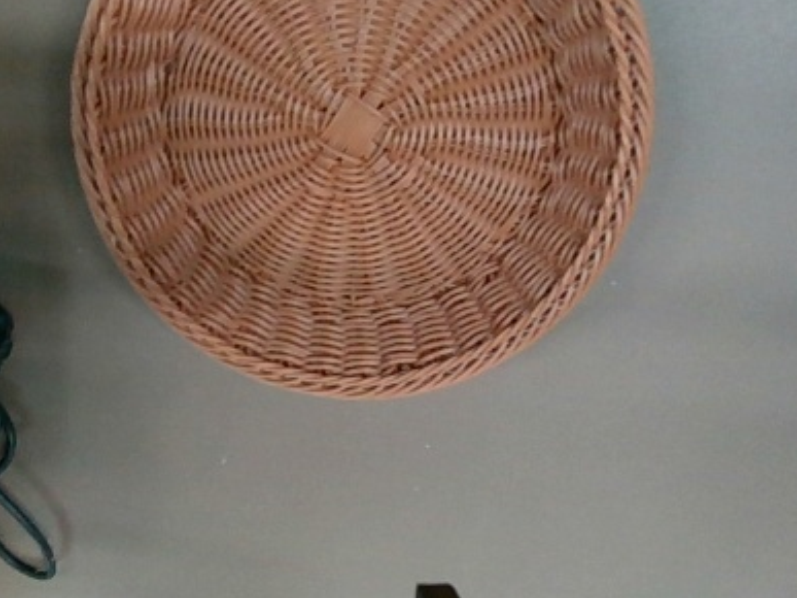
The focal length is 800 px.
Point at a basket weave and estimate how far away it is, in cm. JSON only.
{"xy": [363, 93], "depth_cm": 43.7}
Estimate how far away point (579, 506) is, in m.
0.536
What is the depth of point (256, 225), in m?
0.474
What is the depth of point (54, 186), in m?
0.495
